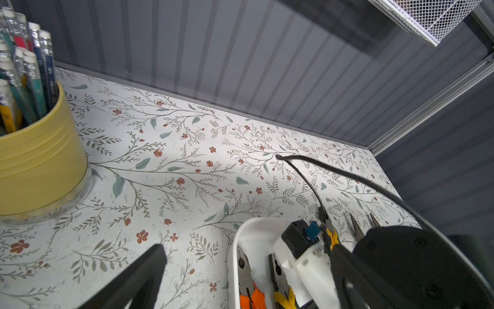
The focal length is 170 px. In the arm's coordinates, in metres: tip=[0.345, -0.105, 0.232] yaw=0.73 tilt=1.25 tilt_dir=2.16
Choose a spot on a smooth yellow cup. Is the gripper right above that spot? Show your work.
Smooth yellow cup: pixel (43, 159)
Going straight down, the gripper lands at: (183, 298)
Error right in the picture ≈ -0.173 m
Error up in the picture ≈ 0.085 m
Picture right, in the arm's axes = (cos(yaw), sin(yaw)) = (cos(0.73), sin(0.73)) = (0.745, 0.667)
Picture up, in the arm's axes = (-sin(yaw), cos(yaw)) = (-0.667, 0.745)
Move = error right · picture right + error up · picture up = -0.173 · (0.745, 0.667) + 0.085 · (-0.667, 0.745) = (-0.186, -0.052) m
Target = tip + move = (0.345, -0.105) + (-0.186, -0.052) = (0.159, -0.157) m
Length of the move = √((-0.186)² + (-0.052)²) = 0.193 m
Lined up (within 0.02 m)? 0.193 ≥ 0.02, so no
